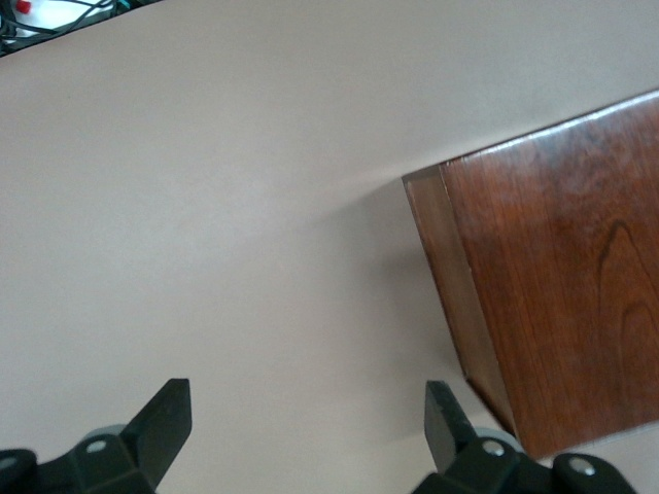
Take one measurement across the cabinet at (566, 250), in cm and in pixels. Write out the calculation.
Real span ≈ 33.5 cm
Endpoints: (529, 134), (623, 429)
Span in pixels = √((623 − 529)² + (429 − 134)²) = 310 px
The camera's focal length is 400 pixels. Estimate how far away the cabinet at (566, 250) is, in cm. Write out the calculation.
Distance from the camera = focal length × real span / span in pixels = 400 × 33.5 / 310 = 43.2 cm
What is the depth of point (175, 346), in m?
0.642
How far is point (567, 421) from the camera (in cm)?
43.1
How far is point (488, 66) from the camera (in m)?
0.590
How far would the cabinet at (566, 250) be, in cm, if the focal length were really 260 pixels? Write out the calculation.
Distance from the camera = focal length × real span / span in pixels = 260 × 33.5 / 310 = 28.1 cm
